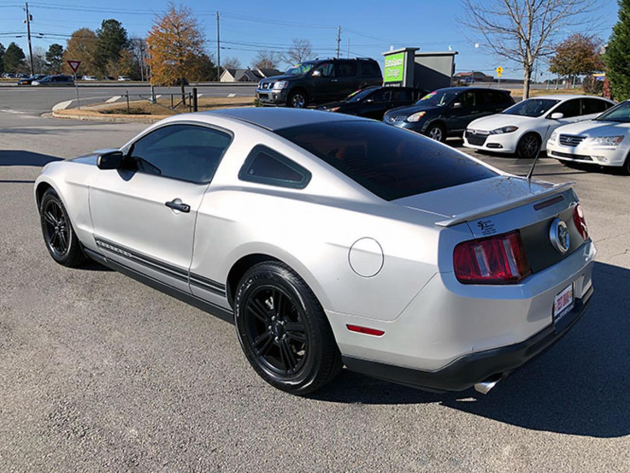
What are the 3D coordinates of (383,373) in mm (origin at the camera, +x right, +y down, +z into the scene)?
(331, 666, 2598)

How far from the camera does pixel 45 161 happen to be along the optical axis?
11.1 meters

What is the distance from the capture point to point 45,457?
2449 mm

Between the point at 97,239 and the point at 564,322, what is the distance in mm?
3336

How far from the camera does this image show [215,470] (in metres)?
2.39

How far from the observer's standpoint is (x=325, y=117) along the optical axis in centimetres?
377

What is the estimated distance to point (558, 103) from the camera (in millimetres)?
12344

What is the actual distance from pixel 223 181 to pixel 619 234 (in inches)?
196

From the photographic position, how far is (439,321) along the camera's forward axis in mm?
2352

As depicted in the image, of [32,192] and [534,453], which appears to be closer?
[534,453]

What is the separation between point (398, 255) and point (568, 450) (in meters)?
1.25

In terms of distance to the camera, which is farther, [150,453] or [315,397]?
[315,397]

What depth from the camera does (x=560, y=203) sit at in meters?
2.92

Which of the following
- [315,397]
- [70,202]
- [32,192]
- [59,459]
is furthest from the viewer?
[32,192]

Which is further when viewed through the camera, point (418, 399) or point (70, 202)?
point (70, 202)

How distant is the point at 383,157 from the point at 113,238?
6.97ft

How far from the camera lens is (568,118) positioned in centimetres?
1234

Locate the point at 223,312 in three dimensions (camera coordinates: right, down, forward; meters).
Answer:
(-0.56, 0.46, 3.29)

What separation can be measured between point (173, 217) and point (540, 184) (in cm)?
230

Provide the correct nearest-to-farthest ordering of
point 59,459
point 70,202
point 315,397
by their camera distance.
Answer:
point 59,459 < point 315,397 < point 70,202

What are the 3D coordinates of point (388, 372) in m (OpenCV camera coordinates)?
(0.35, 0.65, 2.58)

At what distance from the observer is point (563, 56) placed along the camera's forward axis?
164ft

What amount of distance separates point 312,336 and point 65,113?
25.0 m
